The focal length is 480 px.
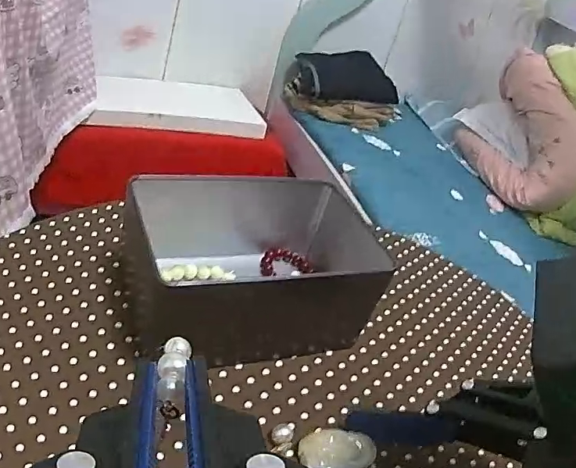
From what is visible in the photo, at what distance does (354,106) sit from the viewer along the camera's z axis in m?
1.49

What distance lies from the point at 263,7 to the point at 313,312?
4.810ft

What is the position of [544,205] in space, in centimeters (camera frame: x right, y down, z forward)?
(79.8, -9.2, 133.8)

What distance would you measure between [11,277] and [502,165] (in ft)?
4.91

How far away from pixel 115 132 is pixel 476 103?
5.043 ft

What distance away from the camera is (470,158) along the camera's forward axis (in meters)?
1.57

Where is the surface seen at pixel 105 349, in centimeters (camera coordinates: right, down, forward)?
(-10.1, 6.5, 25.2)

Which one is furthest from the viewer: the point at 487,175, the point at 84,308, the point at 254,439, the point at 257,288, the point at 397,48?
the point at 397,48

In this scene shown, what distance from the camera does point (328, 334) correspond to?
295 mm

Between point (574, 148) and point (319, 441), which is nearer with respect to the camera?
point (319, 441)

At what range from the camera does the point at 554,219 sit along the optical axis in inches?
53.55

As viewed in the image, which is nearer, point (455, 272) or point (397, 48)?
point (455, 272)

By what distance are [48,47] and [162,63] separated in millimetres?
614

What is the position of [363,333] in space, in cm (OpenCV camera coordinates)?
(5.5, 6.8, 33.2)

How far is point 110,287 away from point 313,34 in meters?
1.49

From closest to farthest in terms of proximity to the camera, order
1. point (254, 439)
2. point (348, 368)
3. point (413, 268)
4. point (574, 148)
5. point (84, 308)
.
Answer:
1. point (254, 439)
2. point (84, 308)
3. point (348, 368)
4. point (413, 268)
5. point (574, 148)

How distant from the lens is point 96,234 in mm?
328

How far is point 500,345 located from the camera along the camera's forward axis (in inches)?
14.59

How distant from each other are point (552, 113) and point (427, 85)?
63.6 cm

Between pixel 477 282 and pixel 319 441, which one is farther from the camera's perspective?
pixel 477 282

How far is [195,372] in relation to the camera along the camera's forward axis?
113 mm

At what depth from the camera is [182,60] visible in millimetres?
1526

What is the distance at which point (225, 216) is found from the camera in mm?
323
